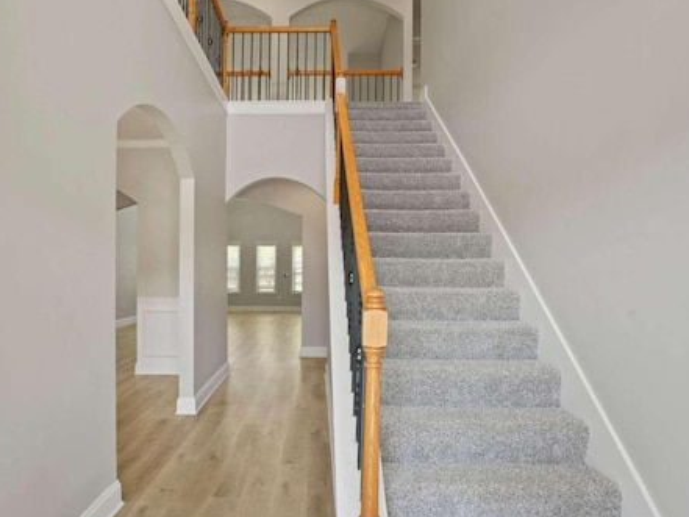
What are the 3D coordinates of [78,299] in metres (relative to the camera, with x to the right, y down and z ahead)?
(-1.21, 0.18, 2.14)

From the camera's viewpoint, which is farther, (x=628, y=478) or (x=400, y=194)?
(x=400, y=194)

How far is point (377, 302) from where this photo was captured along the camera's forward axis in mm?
1630

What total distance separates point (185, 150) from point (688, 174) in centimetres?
328

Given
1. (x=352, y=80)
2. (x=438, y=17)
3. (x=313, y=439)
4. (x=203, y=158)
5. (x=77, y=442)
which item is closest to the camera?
(x=77, y=442)

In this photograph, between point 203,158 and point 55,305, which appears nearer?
point 55,305

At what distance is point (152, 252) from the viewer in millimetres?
5707

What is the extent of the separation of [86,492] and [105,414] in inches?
14.5

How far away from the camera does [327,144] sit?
4.60 m

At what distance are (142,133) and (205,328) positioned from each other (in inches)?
92.0

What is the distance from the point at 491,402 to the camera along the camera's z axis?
2452 millimetres

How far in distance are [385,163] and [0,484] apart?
11.8ft

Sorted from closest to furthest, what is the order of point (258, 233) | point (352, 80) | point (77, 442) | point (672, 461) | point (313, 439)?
point (672, 461), point (77, 442), point (313, 439), point (352, 80), point (258, 233)

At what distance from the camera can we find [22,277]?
171cm

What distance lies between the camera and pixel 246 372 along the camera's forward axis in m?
5.88

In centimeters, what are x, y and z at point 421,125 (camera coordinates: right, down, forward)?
(81, -144, 539)

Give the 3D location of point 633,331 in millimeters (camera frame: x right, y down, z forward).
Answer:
(1124, 289, 1990)

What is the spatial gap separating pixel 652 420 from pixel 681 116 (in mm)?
1093

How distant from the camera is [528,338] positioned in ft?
8.86

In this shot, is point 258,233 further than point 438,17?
Yes

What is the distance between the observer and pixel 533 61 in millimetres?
2887

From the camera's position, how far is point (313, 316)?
7.17 metres

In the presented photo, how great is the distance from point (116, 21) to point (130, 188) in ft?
11.3
